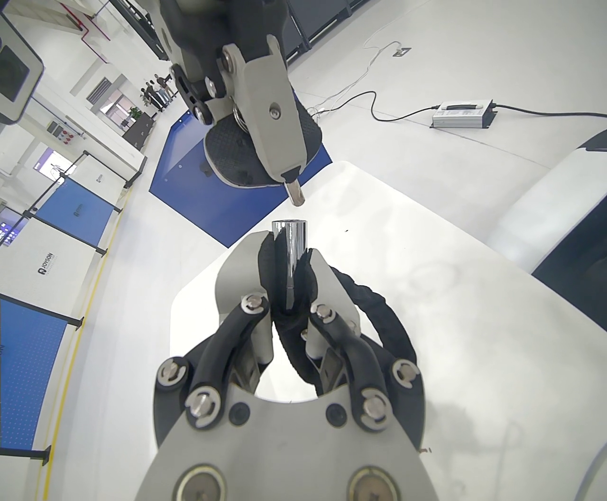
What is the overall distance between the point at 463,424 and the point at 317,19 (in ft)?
14.864

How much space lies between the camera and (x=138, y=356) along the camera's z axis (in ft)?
5.415

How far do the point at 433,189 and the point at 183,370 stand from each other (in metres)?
1.274

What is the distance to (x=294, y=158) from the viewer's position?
0.109 meters

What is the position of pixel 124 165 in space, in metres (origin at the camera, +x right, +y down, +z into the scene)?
(-3.889, -2.105, 5.163)

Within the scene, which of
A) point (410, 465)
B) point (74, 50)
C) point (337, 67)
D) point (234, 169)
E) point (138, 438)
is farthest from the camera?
point (74, 50)

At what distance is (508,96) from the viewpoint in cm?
108.0

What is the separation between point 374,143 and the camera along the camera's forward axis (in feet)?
4.831

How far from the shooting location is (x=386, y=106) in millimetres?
1589

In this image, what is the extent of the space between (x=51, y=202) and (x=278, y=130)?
16.551ft

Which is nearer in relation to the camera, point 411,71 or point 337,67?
point 411,71

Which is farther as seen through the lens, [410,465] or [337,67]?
[337,67]

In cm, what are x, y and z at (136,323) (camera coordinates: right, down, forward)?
(-132.9, 59.6, 191.1)

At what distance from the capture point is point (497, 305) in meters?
0.243

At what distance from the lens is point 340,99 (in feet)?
6.587

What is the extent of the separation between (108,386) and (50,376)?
126.4 cm

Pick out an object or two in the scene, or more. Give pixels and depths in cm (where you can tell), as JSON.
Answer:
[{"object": "chrome lock", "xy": [289, 246], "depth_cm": 12.2}, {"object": "key", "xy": [297, 194]}]

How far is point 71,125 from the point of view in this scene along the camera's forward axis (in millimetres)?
4295
